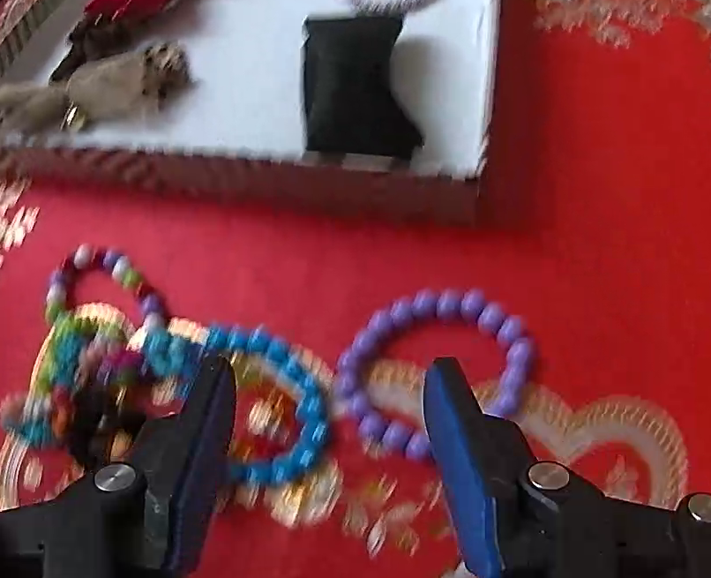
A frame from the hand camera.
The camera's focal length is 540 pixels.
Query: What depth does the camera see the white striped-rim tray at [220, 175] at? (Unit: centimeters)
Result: about 22.9 cm
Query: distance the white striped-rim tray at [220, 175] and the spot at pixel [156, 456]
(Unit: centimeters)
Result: about 16.7 cm
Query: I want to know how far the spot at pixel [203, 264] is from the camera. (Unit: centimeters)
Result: about 23.4 cm
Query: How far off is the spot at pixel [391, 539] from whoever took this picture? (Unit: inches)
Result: about 6.9 in
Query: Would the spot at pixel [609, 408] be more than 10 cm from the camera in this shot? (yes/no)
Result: yes
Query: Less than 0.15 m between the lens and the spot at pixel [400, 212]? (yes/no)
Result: no
